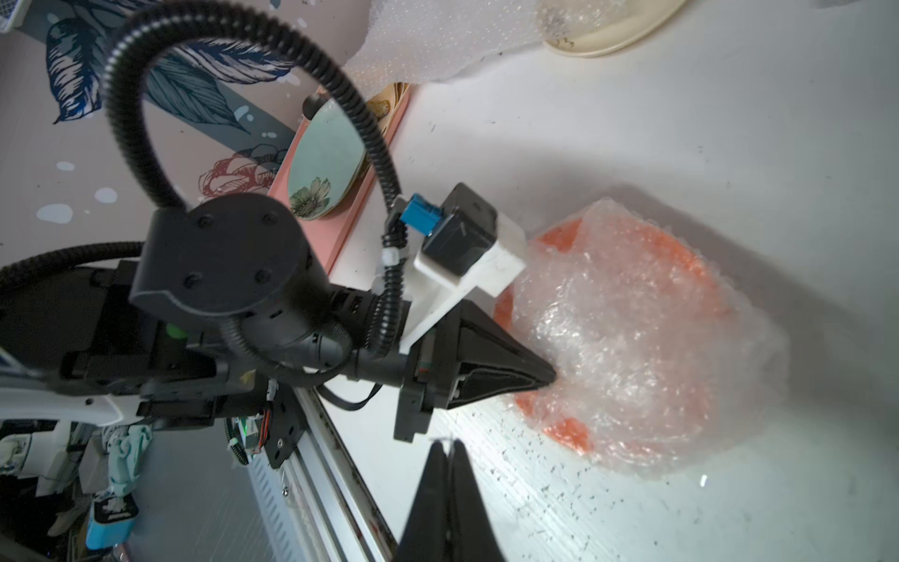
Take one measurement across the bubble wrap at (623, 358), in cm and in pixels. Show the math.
Actual size ≈ 13.8 cm
Endpoints: (554, 439), (707, 262)
Size in the image = sqrt((707 - 554)^2 + (439 - 262)^2) = 234 px
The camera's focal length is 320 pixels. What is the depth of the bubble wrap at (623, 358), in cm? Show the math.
Depth = focal length * actual size / size in the image = 320 * 13.8 / 234 = 18.9 cm
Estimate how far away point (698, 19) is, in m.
0.25
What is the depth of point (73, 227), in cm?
48.0
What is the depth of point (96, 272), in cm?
16.7
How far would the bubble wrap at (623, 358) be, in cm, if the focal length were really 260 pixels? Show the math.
Depth = focal length * actual size / size in the image = 260 * 13.8 / 234 = 15.3 cm
